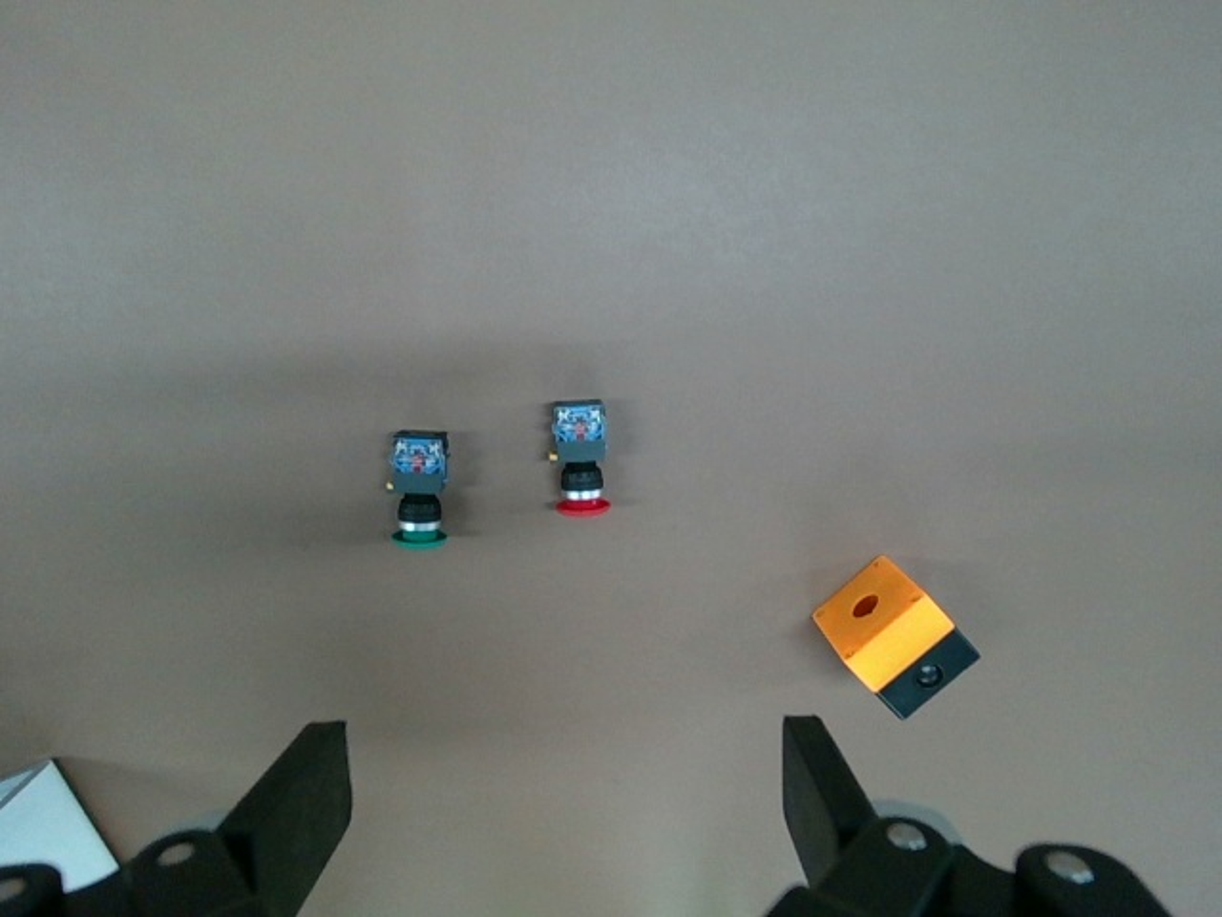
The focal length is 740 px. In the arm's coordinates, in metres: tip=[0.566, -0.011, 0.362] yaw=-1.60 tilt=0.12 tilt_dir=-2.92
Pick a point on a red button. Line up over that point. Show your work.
Red button: at (577, 469)
Spot straight below the gripper: (578, 434)
Gap right in the image ≈ -0.001 m
Gap up in the image ≈ -0.025 m
Image right, in the arm's axes = (cos(yaw), sin(yaw)) = (cos(-1.60), sin(-1.60)) = (-0.029, -1.000)
Image up, in the arm's axes = (-sin(yaw), cos(yaw)) = (1.000, -0.029)
Move = gap right × image right + gap up × image up = -0.001 × (-0.029, -1.000) + (-0.025) × (1.000, -0.029) = (-0.025, 0.002) m
New position = tip + move = (0.566, -0.011) + (-0.025, 0.002) = (0.541, -0.009) m
Length of the move = √((-0.025)² + 0.002²) = 0.025 m
Lined up before the move (within 0.02 m)? 0.025 ≥ 0.02, so no
